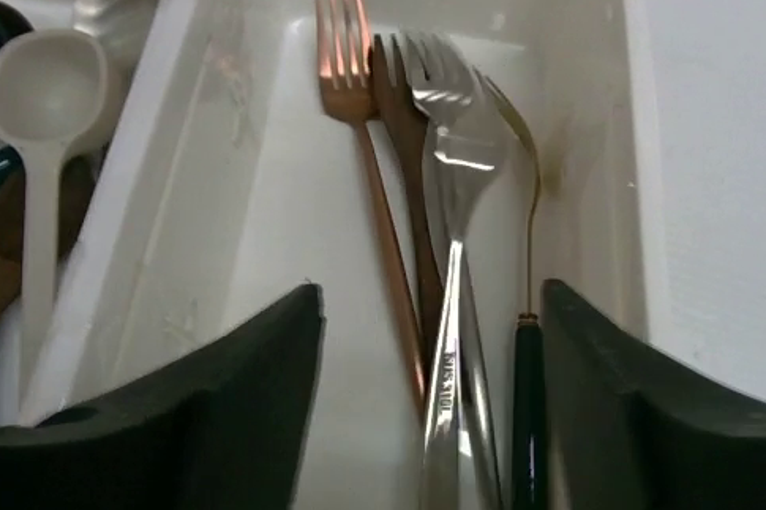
Suppose someone mistakenly exchanged the positions of the copper fork near (343, 37) and the silver fork near (469, 150). Would the copper fork near (343, 37) end up on the right or left of the silver fork near (469, 150) from this camera's view?
[A] left
[B] right
[B] right
Which would be the incorrect pick if the instruction was 'take the one on the left in this view', the silver fork near (469, 150) or the copper fork near (343, 37)?
[A] the silver fork
[B] the copper fork
[A] the silver fork
